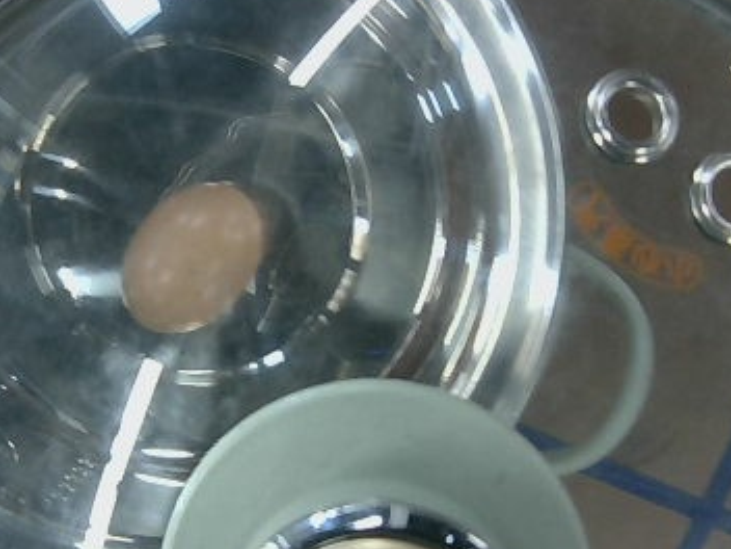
**Of the point at (335, 471) and the point at (501, 260), which lies nearer to the camera? Use a full sentence.**
The nearer to the camera, of the point at (335, 471) and the point at (501, 260), is the point at (335, 471).

**For the point at (524, 127) and the point at (281, 491), which is farther from the camera? Use a full sentence.**
Comparing the point at (281, 491) and the point at (524, 127), the more distant object is the point at (524, 127).

**what depth is the point at (173, 281) at
Tell me briefly.**
The point at (173, 281) is at a depth of 0.264 metres.

**Guess how far the point at (306, 475) is from the lens. Use a full sentence.**
The point at (306, 475) has a depth from the camera of 0.156 metres.

**Find the distance between the point at (154, 69) and the camera. Use a full sentence.**
The z-distance from the camera to the point at (154, 69) is 0.215 metres.

**Tell me the distance between the point at (501, 260) and the point at (306, 475). Use a full sentence.**
The real-world distance between the point at (501, 260) and the point at (306, 475) is approximately 0.136 metres.

**What distance separates the point at (173, 281) from the point at (154, 69)? Use a full sentence.**
The actual distance between the point at (173, 281) and the point at (154, 69) is close to 0.069 metres.

